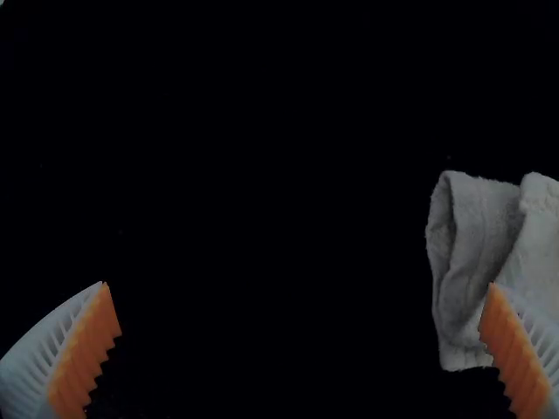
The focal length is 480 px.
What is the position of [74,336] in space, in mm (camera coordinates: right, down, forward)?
(-54, 28, 97)

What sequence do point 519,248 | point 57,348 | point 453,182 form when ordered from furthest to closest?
point 453,182, point 519,248, point 57,348

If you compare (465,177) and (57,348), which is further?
(465,177)

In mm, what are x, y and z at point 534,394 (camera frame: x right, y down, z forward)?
(51, 39, 88)

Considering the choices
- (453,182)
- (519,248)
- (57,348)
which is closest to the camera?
(57,348)

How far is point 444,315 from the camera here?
0.19m

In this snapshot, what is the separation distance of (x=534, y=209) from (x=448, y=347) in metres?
0.07

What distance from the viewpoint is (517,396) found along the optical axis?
9.7 cm

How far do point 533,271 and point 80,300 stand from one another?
0.514 ft

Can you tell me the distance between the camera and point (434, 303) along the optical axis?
20.4cm

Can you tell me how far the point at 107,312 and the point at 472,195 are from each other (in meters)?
0.15

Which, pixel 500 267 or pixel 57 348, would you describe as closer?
pixel 57 348

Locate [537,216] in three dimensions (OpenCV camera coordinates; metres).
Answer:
(0.089, -0.001, 0.164)

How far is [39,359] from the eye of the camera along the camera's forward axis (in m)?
0.09

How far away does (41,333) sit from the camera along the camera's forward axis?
3.69 inches

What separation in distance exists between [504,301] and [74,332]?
106 mm

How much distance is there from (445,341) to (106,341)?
137mm

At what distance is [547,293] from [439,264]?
2.22 inches

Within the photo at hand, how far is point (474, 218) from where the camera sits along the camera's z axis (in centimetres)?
18.6

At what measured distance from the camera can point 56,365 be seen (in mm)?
88

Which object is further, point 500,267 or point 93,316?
point 500,267

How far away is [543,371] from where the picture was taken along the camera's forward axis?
0.09 meters

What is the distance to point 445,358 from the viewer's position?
190 mm
